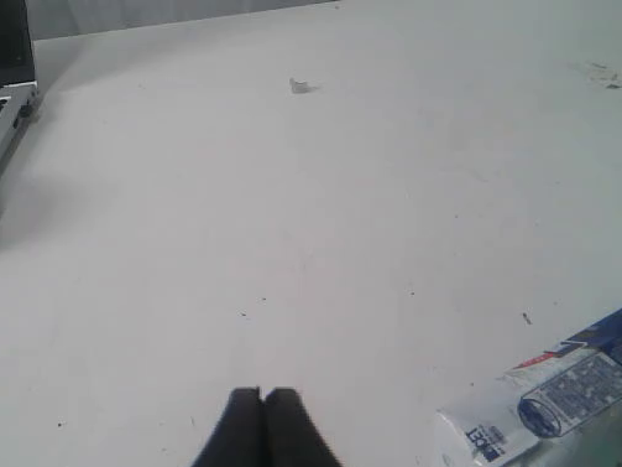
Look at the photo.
Q1. what's the forward distance to the small blue-white carton located at (547, 447) from the fingertips along the tool axis
Give it in cm.
A1. 5.7 cm

Q2. If I wanted my jaws lined up with the small blue-white carton located at (547, 447), how far would I slide sideways, in cm?
A2. 8.9 cm to the right

